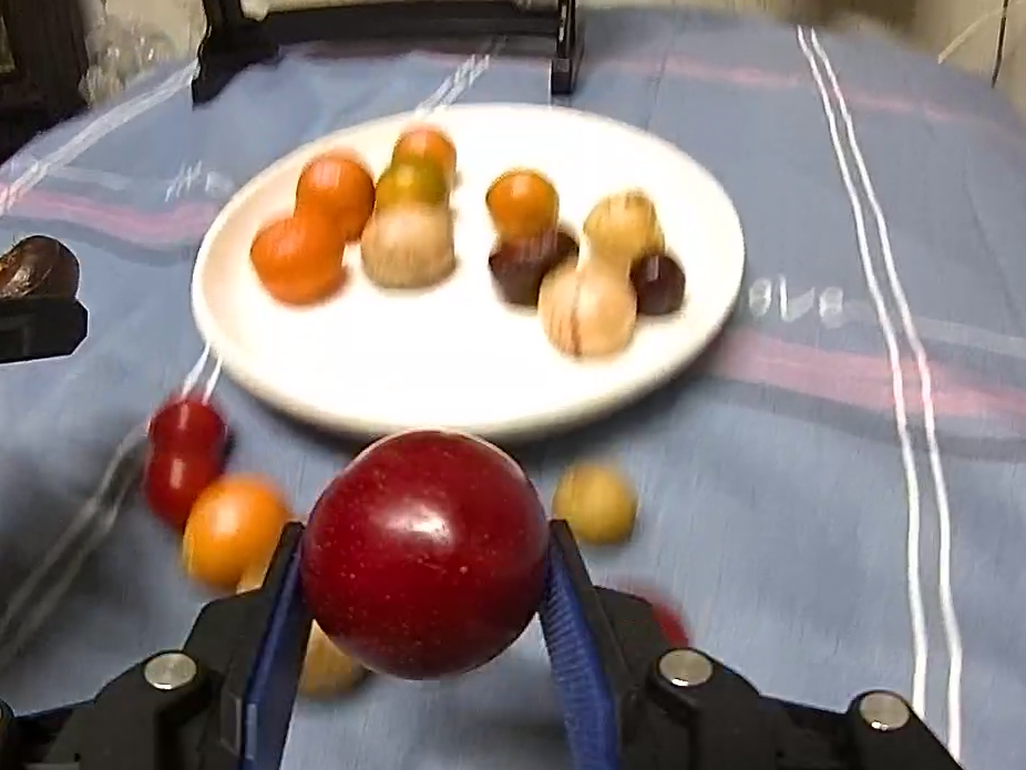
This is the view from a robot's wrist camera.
Starting at the mangosteen and applying the offset to the red plum twice, on which side of the red plum do you land, left or right? Right.
With zero at the image's left edge, would a horizontal ruler reading at the mangosteen exceed one at the red plum? No.
In a depth map coloured red for near and blue for far, would the red plum be redder than the mangosteen? Yes.
By the rule that equal-sized things look smaller with distance, which of two equal-sized objects at these positions would seem smallest, the mangosteen or the red plum? The mangosteen.
